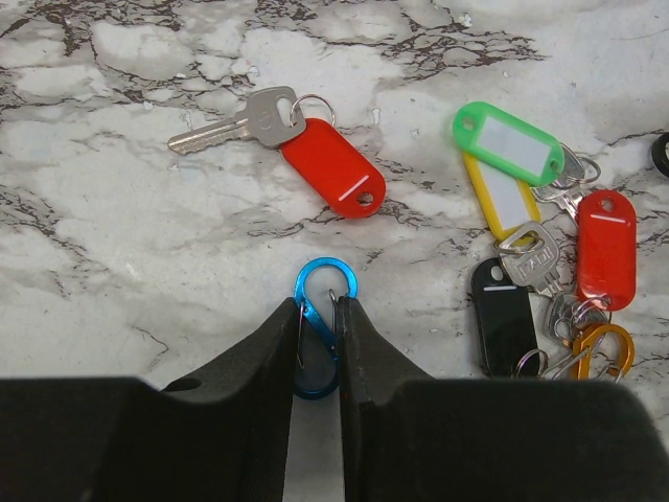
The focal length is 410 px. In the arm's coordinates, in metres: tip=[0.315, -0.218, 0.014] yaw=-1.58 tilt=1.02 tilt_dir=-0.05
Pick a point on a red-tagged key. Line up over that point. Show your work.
Red-tagged key: at (351, 185)
Spot straight below the gripper: (318, 307)
Error right in the image ≈ 0.013 m
Error up in the image ≈ 0.043 m
Image right, in the arm's axes = (cos(yaw), sin(yaw)) = (cos(-1.58), sin(-1.58)) = (-0.009, -1.000)
Image up, in the arm's axes = (-sin(yaw), cos(yaw)) = (1.000, -0.009)
Move = error right × image right + error up × image up = 0.013 × (-0.009, -1.000) + 0.043 × (1.000, -0.009) = (0.043, -0.013) m
Goal = tip + move = (0.315, -0.218) + (0.043, -0.013) = (0.358, -0.231) m
Distance to move = √(0.043² + (-0.013)²) = 0.045 m
Lined up before the move (within 0.02 m)? 0.045 ≥ 0.02, so no
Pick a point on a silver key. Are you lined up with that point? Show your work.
Silver key: at (530, 267)
Spot straight below the gripper: (318, 307)
Error right in the image ≈ 0.082 m
Error up in the image ≈ 0.014 m
Image right, in the arm's axes = (cos(yaw), sin(yaw)) = (cos(-1.58), sin(-1.58)) = (-0.009, -1.000)
Image up, in the arm's axes = (-sin(yaw), cos(yaw)) = (1.000, -0.009)
Move = error right × image right + error up × image up = 0.082 × (-0.009, -1.000) + 0.014 × (1.000, -0.009) = (0.013, -0.082) m
Goal = tip + move = (0.315, -0.218) + (0.013, -0.082) = (0.328, -0.300) m
Distance to move = √(0.013² + (-0.082)²) = 0.083 m
Lined up (within 0.02 m)? 0.083 ≥ 0.02, so no
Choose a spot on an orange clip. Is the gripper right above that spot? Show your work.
Orange clip: at (593, 332)
Spot straight below the gripper: (318, 307)
Error right in the image ≈ 0.103 m
Error up in the image ≈ -0.011 m
Image right, in the arm's axes = (cos(yaw), sin(yaw)) = (cos(-1.58), sin(-1.58)) = (-0.009, -1.000)
Image up, in the arm's axes = (-sin(yaw), cos(yaw)) = (1.000, -0.009)
Move = error right × image right + error up × image up = 0.103 × (-0.009, -1.000) + (-0.011) × (1.000, -0.009) = (-0.012, -0.103) m
Goal = tip + move = (0.315, -0.218) + (-0.012, -0.103) = (0.303, -0.321) m
Distance to move = √((-0.012)² + (-0.103)²) = 0.104 m
Lined up (within 0.02 m)? 0.104 ≥ 0.02, so no
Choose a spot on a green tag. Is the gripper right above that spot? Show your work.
Green tag: at (505, 141)
Spot straight below the gripper: (318, 307)
Error right in the image ≈ 0.074 m
Error up in the image ≈ 0.064 m
Image right, in the arm's axes = (cos(yaw), sin(yaw)) = (cos(-1.58), sin(-1.58)) = (-0.009, -1.000)
Image up, in the arm's axes = (-sin(yaw), cos(yaw)) = (1.000, -0.009)
Move = error right × image right + error up × image up = 0.074 × (-0.009, -1.000) + 0.064 × (1.000, -0.009) = (0.063, -0.075) m
Goal = tip + move = (0.315, -0.218) + (0.063, -0.075) = (0.378, -0.293) m
Distance to move = √(0.063² + (-0.075)²) = 0.098 m
Lined up (within 0.02 m)? 0.098 ≥ 0.02, so no
